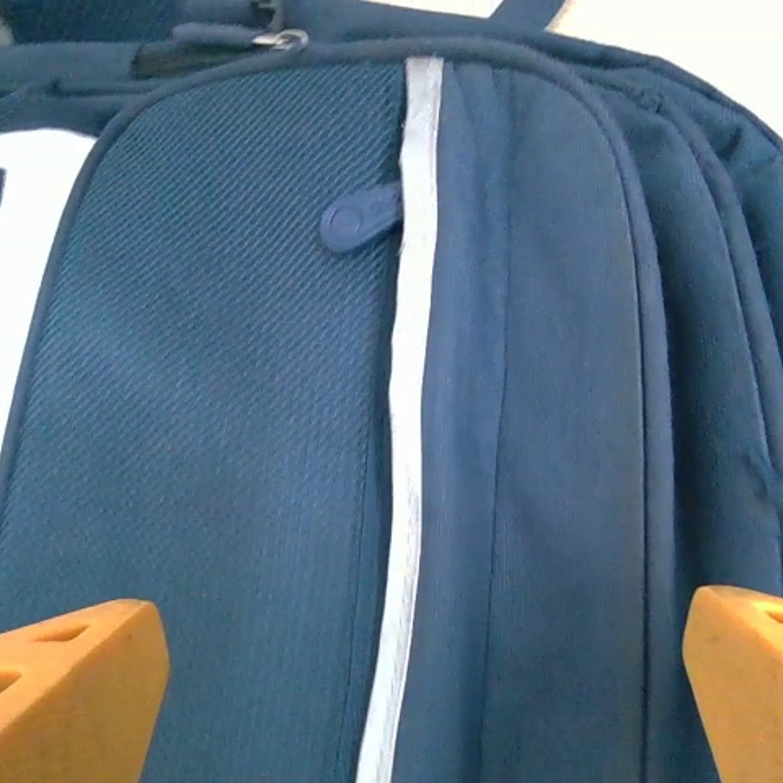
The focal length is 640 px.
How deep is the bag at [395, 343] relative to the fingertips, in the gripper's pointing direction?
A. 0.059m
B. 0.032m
A.
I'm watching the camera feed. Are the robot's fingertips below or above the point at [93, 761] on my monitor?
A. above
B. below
A.
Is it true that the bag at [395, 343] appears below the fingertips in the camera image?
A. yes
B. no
B.
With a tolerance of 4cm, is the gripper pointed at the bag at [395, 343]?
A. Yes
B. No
A.
